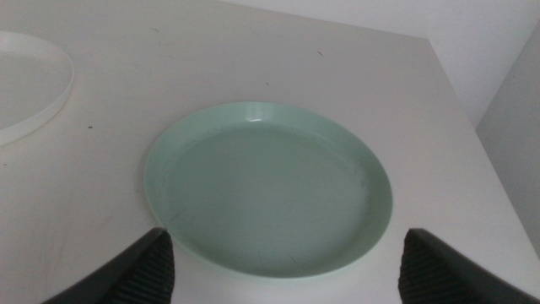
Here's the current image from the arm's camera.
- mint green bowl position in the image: column 268, row 186
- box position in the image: no box in this image
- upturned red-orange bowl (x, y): no upturned red-orange bowl in view
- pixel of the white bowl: column 34, row 84
